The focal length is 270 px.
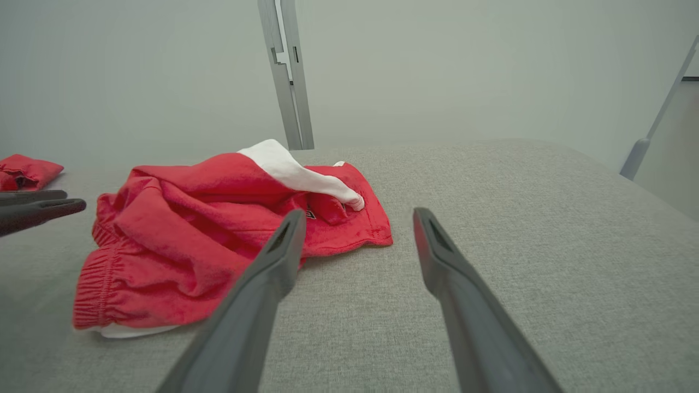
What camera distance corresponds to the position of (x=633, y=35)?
60.4 cm

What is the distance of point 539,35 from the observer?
612 millimetres

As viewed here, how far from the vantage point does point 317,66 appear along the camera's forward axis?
65.8 cm

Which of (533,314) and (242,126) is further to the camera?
(242,126)

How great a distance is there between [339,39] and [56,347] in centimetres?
67.8

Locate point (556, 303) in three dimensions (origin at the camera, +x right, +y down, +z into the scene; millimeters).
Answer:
(153, 79, 194)

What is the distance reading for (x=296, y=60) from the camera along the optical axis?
0.65 metres

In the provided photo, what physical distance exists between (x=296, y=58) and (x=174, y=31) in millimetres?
288

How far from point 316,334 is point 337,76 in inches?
24.52

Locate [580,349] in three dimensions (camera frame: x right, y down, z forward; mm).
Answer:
(150, 100, 167)

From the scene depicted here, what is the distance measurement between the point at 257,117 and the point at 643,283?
30.05 inches

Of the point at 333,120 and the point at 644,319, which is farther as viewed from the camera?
the point at 333,120

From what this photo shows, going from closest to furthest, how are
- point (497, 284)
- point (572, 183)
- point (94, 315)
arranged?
point (94, 315) → point (497, 284) → point (572, 183)

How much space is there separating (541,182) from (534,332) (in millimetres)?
217

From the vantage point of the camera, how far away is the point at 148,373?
17.0 cm

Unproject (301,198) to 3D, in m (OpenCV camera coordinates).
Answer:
(-0.045, 0.003, 0.250)

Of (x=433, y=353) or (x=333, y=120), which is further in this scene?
(x=333, y=120)

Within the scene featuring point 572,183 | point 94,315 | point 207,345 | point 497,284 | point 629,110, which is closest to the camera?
point 207,345

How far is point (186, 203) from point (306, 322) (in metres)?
0.13

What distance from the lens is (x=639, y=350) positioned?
164 millimetres

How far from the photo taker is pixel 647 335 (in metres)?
0.17

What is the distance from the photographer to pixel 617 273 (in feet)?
0.70

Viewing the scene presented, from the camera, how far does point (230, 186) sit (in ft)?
0.74
